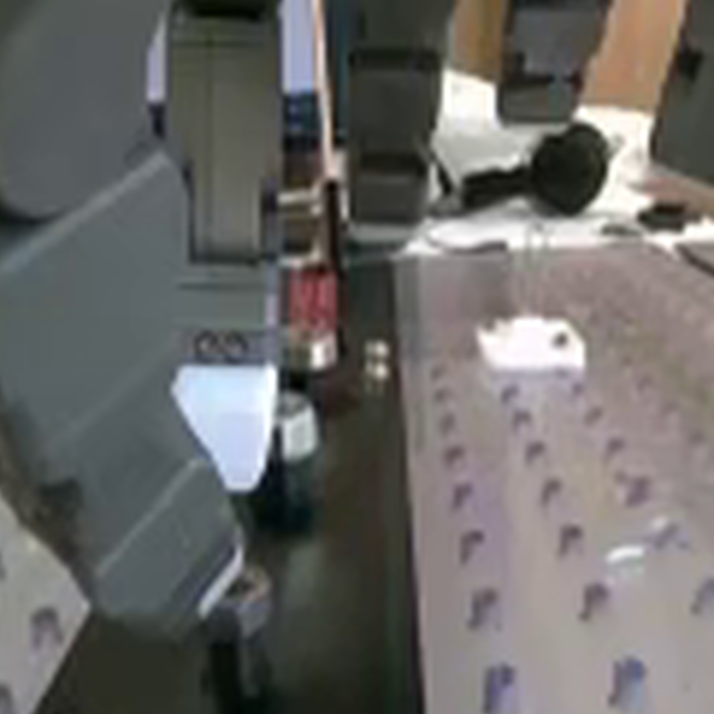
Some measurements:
Going straight from the smaller nut located at (244, 604) to the point at (510, 711) covers 0.051 m.
Going straight from the point at (628, 268) to the point at (563, 563) covers 0.314 m.
Going straight from the point at (392, 357) to the point at (522, 575) covers 0.134 m.
Going straight from the point at (610, 203) to the point at (262, 528) covers 1.078 m.
Weighing the smaller nut located at (244, 604) against the point at (563, 563) for camera distance, the nearer is the smaller nut located at (244, 604).
Looking through the camera, the point at (610, 203) is about 1.184 m away.
